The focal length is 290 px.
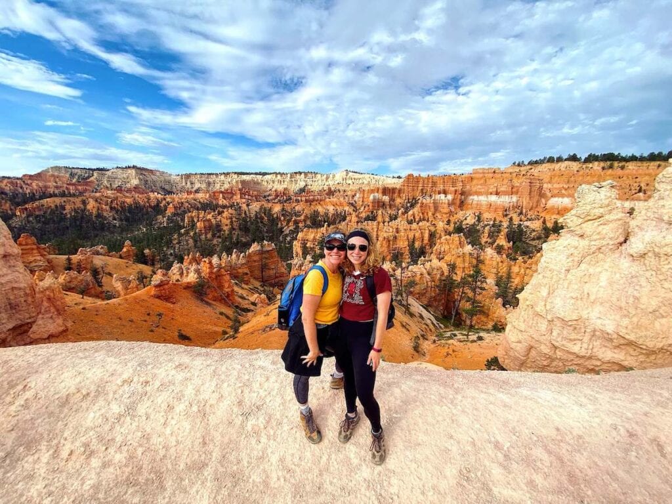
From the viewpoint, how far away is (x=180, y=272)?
27438 mm

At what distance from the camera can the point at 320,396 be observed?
13.1 feet

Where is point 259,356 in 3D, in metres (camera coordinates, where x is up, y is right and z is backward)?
(-1.86, -1.36, -5.26)

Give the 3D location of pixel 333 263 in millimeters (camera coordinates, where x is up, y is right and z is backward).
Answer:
(-111, -22, -2854)

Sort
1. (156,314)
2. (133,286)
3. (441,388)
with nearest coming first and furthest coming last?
1. (441,388)
2. (156,314)
3. (133,286)

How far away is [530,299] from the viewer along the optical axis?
339 inches

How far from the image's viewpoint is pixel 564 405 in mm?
3832

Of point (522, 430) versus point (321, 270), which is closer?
point (321, 270)

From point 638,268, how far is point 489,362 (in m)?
8.56

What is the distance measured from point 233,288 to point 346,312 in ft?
91.7

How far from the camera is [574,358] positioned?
725 cm

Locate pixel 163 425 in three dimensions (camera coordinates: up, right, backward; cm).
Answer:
(-216, -215, -367)

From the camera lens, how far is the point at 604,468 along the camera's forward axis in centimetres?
311

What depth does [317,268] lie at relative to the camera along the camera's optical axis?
9.47ft

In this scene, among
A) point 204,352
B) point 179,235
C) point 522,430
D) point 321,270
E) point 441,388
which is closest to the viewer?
point 321,270

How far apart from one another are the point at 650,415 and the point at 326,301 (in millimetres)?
4380

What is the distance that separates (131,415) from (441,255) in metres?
43.5

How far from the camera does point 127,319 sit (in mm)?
16734

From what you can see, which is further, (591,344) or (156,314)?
(156,314)

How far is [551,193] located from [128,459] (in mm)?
94816

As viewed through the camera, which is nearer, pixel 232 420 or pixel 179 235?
pixel 232 420

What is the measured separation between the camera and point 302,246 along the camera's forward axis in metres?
57.8

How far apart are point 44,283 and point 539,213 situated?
3554 inches
